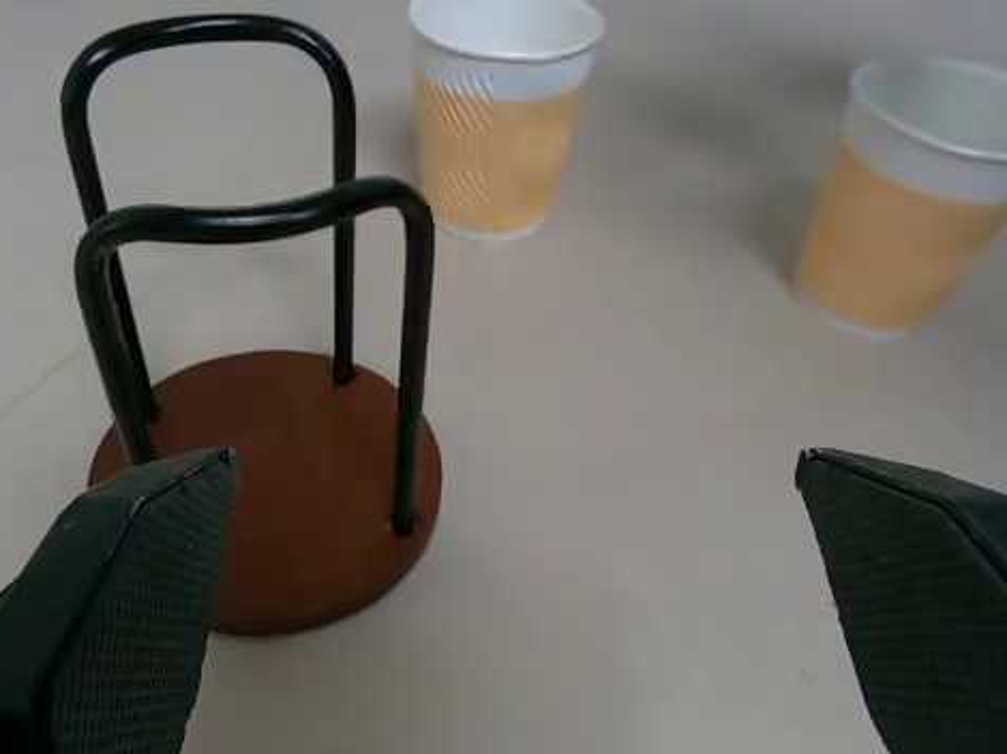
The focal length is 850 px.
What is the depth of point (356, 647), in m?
0.23
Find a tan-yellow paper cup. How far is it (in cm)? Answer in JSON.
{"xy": [960, 170], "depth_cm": 27.0}
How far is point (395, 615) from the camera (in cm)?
23.4
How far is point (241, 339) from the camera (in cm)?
31.0
